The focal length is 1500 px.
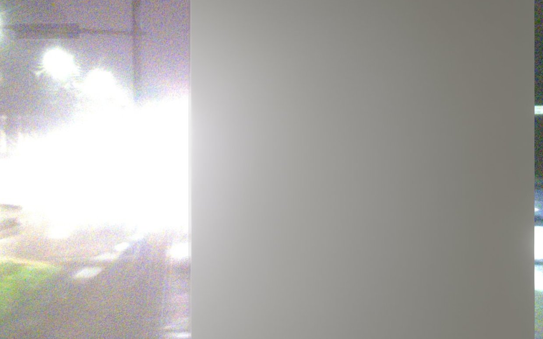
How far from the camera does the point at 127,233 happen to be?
42.0m

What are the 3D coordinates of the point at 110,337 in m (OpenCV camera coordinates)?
(-1.40, 1.45, 12.99)

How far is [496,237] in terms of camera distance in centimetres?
2125

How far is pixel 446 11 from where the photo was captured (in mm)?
58278

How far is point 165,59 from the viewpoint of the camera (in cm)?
4209

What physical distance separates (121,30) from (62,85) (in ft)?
13.8

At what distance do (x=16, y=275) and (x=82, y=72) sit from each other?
25.5m

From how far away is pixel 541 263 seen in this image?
21040 mm

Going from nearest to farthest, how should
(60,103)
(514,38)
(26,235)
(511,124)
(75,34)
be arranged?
1. (26,235)
2. (60,103)
3. (75,34)
4. (511,124)
5. (514,38)

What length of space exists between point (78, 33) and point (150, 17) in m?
2.26

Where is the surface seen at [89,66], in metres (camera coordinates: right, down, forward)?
(-5.10, -2.87, 41.93)

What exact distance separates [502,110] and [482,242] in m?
32.0

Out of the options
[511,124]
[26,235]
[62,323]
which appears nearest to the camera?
[62,323]

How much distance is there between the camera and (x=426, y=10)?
55427 mm

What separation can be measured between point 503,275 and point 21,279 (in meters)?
6.68

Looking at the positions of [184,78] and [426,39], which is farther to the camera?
[426,39]

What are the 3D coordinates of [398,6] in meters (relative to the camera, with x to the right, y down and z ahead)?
(4.81, -6.11, 56.80)

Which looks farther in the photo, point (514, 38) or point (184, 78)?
point (514, 38)

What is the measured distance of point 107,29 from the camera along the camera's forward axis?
45445 millimetres

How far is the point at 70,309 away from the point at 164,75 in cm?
2682

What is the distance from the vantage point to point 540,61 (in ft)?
172

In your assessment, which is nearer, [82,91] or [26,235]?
[26,235]

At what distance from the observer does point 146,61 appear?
138ft
